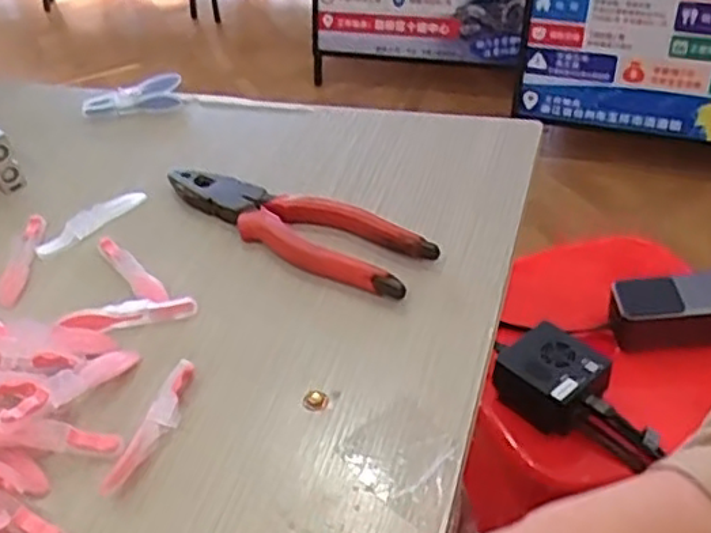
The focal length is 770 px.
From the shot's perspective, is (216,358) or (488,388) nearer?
(216,358)

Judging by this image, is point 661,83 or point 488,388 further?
point 661,83

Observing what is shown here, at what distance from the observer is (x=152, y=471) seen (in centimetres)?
34.8

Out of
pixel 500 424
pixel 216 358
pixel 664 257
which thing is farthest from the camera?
pixel 664 257

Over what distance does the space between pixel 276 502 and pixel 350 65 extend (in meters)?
1.923

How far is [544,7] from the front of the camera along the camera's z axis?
1.630 metres

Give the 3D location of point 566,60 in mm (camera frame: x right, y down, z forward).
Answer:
(454, -444, 1679)

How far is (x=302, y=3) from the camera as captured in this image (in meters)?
2.509

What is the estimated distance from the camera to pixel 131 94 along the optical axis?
605mm

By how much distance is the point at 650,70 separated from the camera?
5.328 ft

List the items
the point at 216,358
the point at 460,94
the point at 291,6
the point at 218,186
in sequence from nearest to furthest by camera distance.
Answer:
the point at 216,358 < the point at 218,186 < the point at 460,94 < the point at 291,6

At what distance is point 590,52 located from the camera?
5.422 ft

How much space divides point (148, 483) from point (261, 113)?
0.318 metres

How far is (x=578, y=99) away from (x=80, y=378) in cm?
150.2

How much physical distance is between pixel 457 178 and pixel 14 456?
0.291 meters

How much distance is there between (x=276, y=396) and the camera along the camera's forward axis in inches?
14.98

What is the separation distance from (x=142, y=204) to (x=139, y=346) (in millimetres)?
138

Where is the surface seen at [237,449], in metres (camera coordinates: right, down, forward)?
(-0.055, 0.084, 0.356)

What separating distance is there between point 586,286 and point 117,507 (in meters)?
0.648

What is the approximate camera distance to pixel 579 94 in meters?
1.678

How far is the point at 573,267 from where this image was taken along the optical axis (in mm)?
856

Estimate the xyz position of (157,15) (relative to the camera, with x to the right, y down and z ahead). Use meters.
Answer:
(-0.682, -0.862, 2.646)
